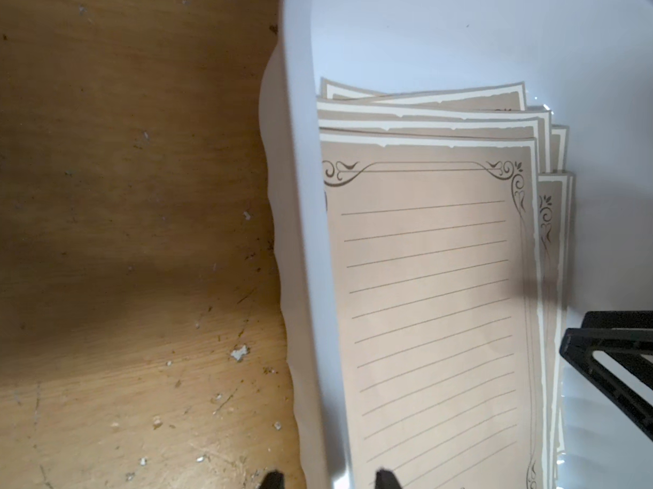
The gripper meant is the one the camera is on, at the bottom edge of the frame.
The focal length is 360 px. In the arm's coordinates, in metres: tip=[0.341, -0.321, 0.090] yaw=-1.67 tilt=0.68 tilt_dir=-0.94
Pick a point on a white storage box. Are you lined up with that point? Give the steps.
White storage box: pixel (401, 46)
Where the gripper would land, going straight down: (322, 487)
Gap right in the picture ~ 0.068 m
Gap up in the picture ~ 0.148 m
Picture right, in the arm's axes = (cos(yaw), sin(yaw)) = (cos(-1.67), sin(-1.67)) = (-0.099, -0.995)
Picture up, in the arm's axes = (-sin(yaw), cos(yaw)) = (0.995, -0.099)
Move = gap right * picture right + gap up * picture up = 0.068 * (-0.099, -0.995) + 0.148 * (0.995, -0.099) = (0.141, -0.082) m
Target = tip + move = (0.341, -0.321) + (0.141, -0.082) = (0.482, -0.403) m
Length of the move = sqrt(0.141**2 + (-0.082)**2) = 0.163 m
Lined up (within 0.02 m)? 0.163 >= 0.02, so no
